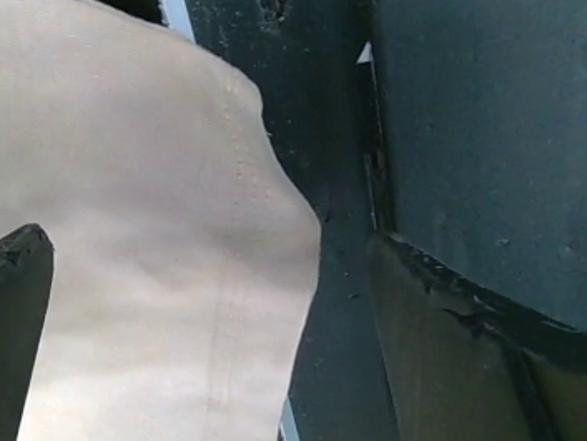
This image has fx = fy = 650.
- distant one of the surface at [203, 348], the shirt at pixel [19, 172]: the surface at [203, 348]
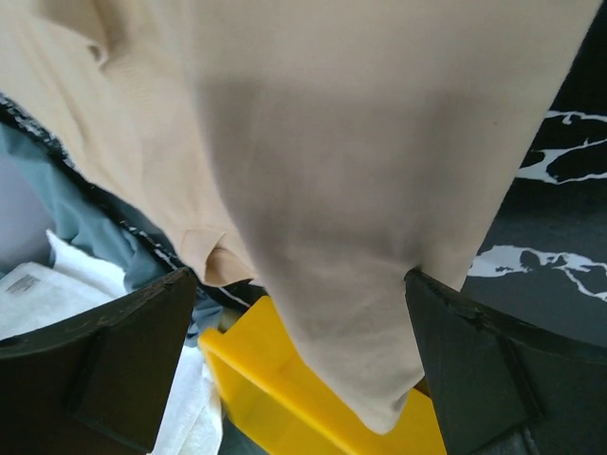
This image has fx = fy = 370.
- distant one of the surface at [577, 92], the blurred yellow bin at pixel [275, 390]: the blurred yellow bin at pixel [275, 390]
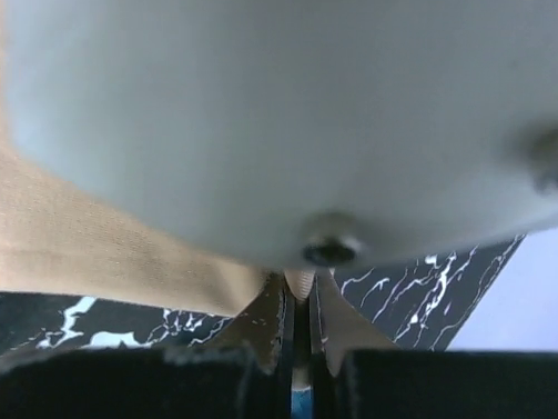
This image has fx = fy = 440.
- distant one of the surface at [211, 280], the surface at [449, 318]: the surface at [449, 318]
